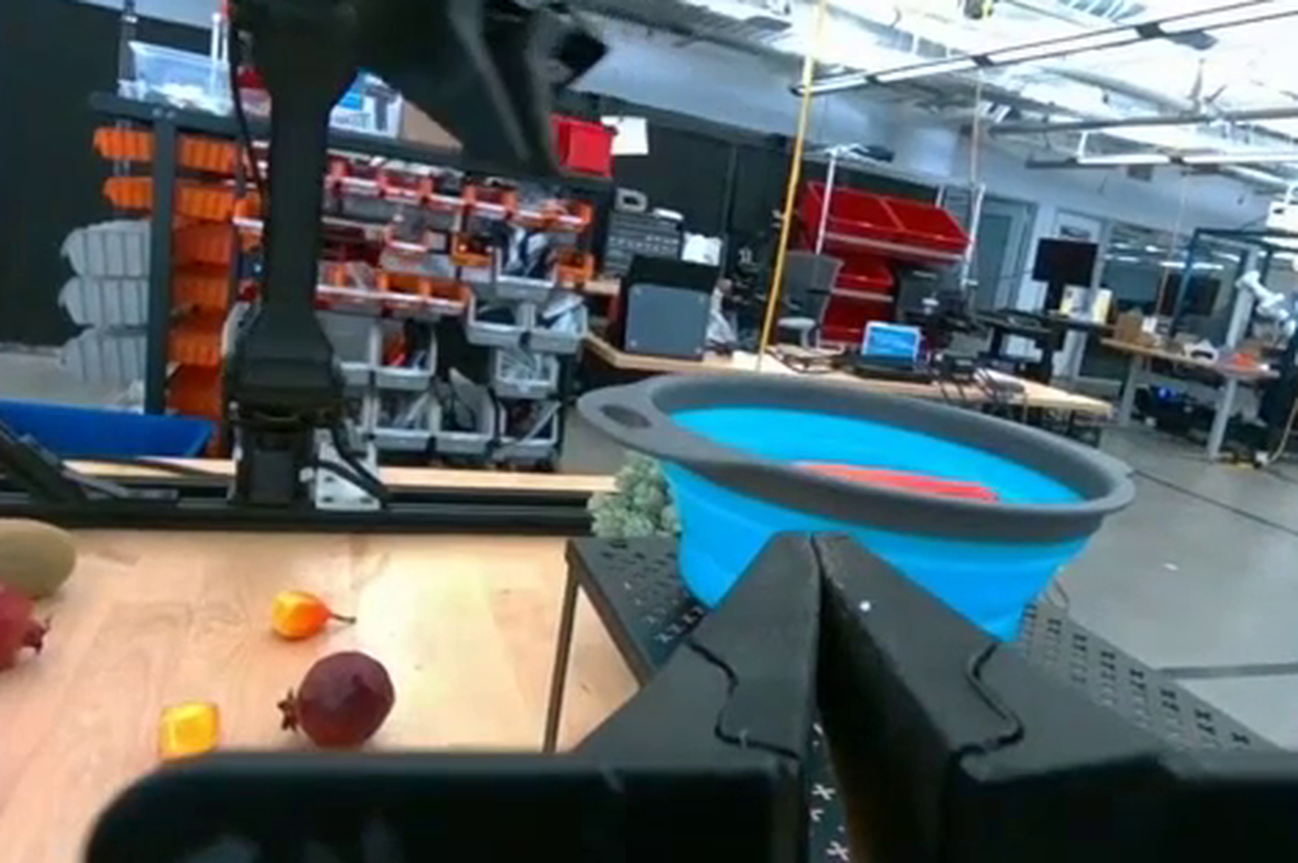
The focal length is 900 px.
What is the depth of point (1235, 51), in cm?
543.0
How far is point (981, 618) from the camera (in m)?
0.32
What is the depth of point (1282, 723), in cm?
270.1
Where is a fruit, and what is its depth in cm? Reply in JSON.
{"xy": [15, 551], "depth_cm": 54.1}
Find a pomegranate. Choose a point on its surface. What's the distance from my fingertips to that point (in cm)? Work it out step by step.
Where the fingertips would meet: at (806, 571), depth: about 10.9 cm
Pomegranate: at (336, 709), depth: about 44.9 cm
Ahead = object depth - fingertip depth = 44.9 - 10.9 = 34.0 cm
Right of the fingertips: about -20.3 cm
Down from the fingertips: about 12.8 cm
Distance = sqrt(ahead^2 + right^2 + down^2) = sqrt(34.0^2 + (-20.3)^2 + 12.8^2) = 41.6 cm
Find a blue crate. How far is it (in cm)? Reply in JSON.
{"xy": [70, 421], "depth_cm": 222.5}
